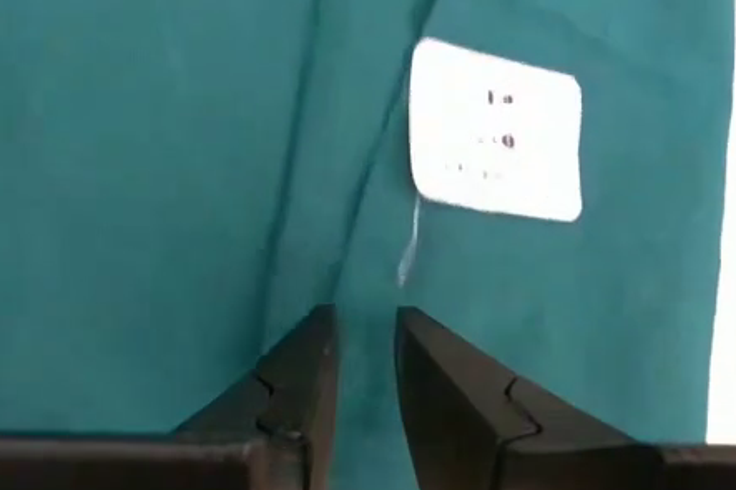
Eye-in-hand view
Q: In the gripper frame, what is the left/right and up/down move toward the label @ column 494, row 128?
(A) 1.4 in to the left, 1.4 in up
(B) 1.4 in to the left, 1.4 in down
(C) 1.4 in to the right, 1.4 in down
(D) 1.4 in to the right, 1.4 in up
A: D
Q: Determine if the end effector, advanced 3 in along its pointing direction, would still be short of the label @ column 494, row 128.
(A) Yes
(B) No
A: B
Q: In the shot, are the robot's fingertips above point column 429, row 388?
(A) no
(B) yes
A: B
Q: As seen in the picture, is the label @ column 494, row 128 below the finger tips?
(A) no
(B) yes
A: A
